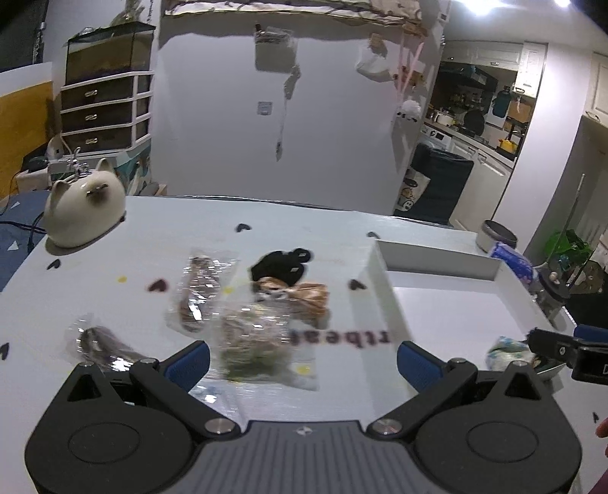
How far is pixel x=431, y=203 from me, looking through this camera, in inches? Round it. 54 inches
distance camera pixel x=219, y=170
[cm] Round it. 114 centimetres
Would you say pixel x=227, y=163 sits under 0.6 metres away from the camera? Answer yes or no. no
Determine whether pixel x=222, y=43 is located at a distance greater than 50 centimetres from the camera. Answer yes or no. yes
